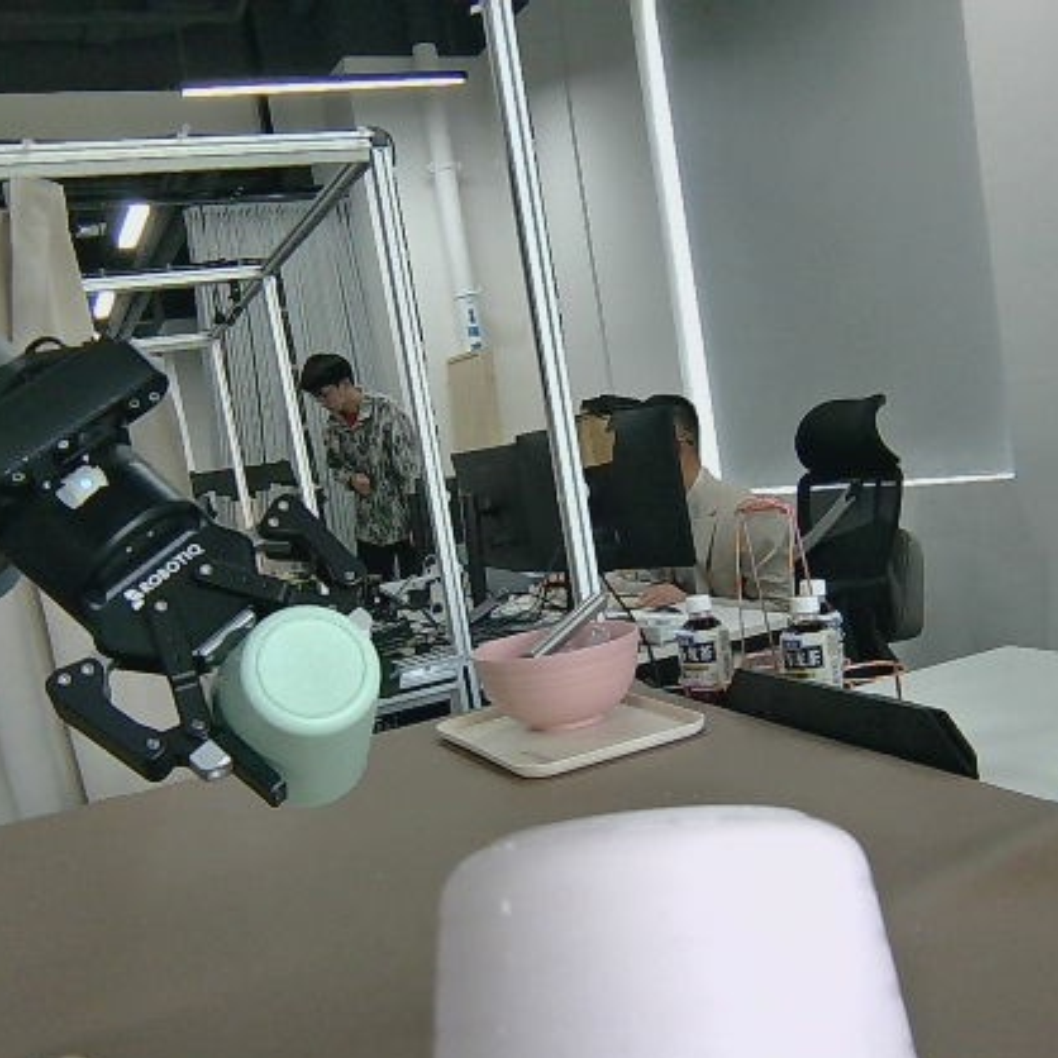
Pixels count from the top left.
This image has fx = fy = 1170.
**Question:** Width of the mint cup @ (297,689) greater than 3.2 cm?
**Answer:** Yes

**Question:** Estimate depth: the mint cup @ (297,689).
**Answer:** Roughly 49 cm from the viewpoint.

